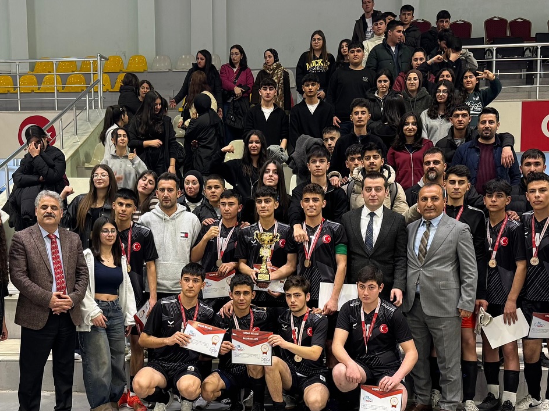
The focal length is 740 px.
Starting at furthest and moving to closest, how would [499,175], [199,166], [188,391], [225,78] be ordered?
[225,78] > [199,166] > [499,175] > [188,391]

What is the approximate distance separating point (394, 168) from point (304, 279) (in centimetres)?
182

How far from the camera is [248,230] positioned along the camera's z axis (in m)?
5.40

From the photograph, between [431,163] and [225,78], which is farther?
[225,78]

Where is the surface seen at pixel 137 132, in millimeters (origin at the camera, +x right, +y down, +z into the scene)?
(-1396, -749, 7495)

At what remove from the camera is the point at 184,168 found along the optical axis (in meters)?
7.88

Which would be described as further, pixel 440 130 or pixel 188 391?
pixel 440 130

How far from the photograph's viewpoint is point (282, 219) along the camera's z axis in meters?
5.84

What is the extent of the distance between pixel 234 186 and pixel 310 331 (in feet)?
6.64

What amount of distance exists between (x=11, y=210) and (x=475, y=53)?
877 cm

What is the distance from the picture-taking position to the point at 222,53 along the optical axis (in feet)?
47.0

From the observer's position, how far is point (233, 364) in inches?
205

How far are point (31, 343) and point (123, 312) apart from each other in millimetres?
683

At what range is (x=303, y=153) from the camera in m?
6.65

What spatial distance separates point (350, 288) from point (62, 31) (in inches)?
433

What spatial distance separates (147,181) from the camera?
6.08 metres

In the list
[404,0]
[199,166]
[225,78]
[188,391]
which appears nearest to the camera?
[188,391]

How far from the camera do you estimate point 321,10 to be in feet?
47.5

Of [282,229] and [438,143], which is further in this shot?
[438,143]

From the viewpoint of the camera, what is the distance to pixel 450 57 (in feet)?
28.7

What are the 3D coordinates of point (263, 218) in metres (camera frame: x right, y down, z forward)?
(-0.08, 0.10, 5.34)

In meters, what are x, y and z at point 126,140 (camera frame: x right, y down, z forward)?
(-1.41, -0.62, 7.00)

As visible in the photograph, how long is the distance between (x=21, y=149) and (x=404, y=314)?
485 cm
